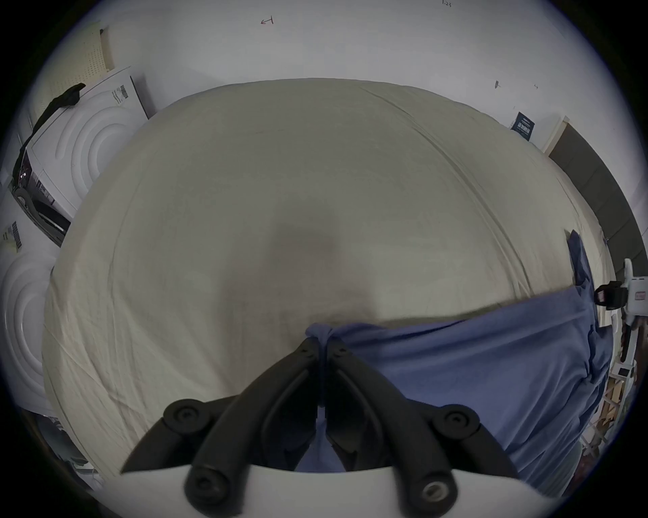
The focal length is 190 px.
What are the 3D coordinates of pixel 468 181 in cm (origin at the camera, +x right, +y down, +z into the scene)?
(19.4, -10.6, 19.6)

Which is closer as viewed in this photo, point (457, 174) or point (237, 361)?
point (237, 361)

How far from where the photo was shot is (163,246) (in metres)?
0.149

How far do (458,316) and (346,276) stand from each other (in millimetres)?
98

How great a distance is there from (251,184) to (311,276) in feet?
0.394

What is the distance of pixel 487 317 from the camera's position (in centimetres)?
11.7

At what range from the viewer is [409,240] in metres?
0.153

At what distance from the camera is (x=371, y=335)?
0.119 metres

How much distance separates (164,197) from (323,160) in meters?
0.207

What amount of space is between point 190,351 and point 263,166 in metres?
0.196

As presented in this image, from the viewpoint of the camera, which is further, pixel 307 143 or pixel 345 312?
pixel 307 143

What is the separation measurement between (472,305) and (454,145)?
0.927 ft

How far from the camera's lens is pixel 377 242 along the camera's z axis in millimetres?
152

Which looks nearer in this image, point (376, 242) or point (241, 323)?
point (241, 323)

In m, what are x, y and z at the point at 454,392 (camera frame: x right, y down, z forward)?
(0.095, 0.098, 0.097)

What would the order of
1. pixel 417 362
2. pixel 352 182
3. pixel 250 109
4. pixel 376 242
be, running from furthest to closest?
1. pixel 250 109
2. pixel 352 182
3. pixel 376 242
4. pixel 417 362

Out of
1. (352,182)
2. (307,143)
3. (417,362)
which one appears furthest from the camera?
(307,143)

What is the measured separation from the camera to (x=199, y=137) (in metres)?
0.245

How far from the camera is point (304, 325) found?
0.124 m

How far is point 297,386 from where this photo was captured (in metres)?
0.067

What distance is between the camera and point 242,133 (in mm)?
237

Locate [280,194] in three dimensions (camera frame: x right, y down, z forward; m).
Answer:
(-0.042, -0.063, 0.174)

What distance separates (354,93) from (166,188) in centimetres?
44.6
